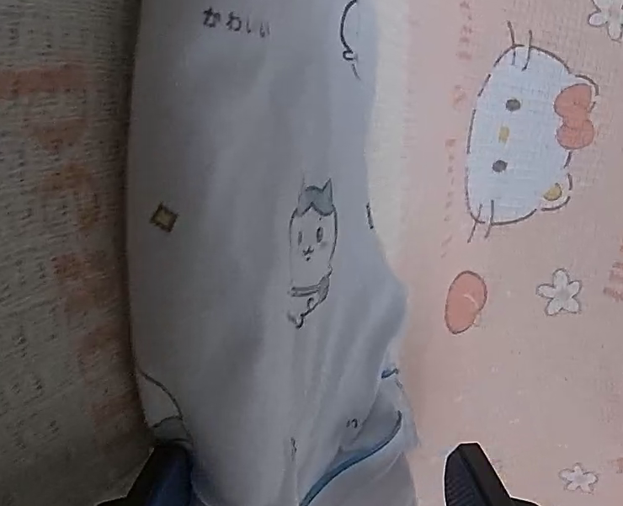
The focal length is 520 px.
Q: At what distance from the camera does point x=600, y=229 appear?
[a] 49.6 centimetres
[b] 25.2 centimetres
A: [a]
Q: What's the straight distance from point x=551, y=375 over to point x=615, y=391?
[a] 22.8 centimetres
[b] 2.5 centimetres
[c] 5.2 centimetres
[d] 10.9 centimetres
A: [d]
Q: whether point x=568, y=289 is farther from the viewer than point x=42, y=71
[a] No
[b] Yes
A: [b]
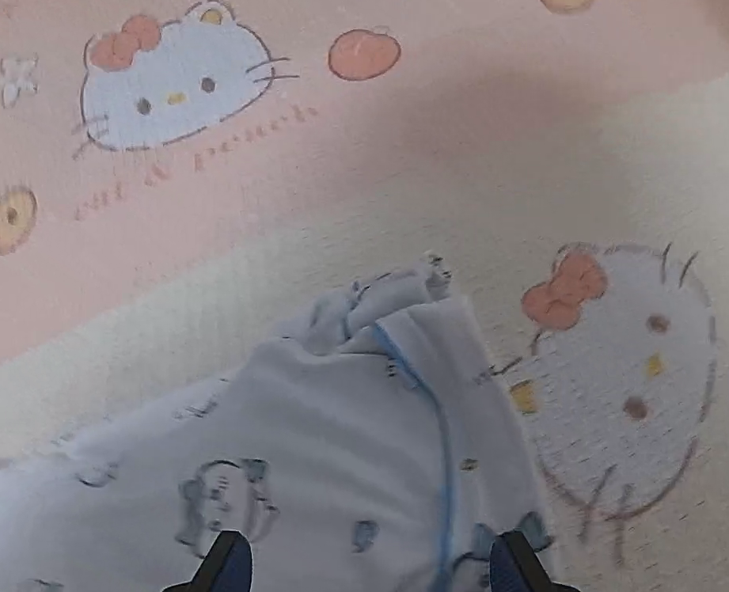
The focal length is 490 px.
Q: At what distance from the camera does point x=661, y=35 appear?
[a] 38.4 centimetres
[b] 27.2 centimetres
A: [a]
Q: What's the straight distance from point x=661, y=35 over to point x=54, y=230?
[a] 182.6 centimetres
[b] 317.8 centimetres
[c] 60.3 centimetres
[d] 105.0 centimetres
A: [c]
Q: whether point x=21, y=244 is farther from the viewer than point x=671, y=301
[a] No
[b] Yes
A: [b]
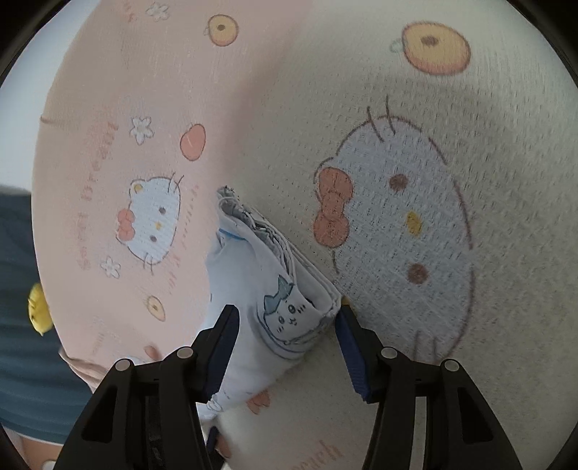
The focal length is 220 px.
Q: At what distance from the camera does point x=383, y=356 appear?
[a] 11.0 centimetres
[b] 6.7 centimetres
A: [b]
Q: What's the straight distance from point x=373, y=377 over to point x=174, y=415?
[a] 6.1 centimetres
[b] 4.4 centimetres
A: [a]
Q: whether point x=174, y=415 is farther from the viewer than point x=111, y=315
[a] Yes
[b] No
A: [b]
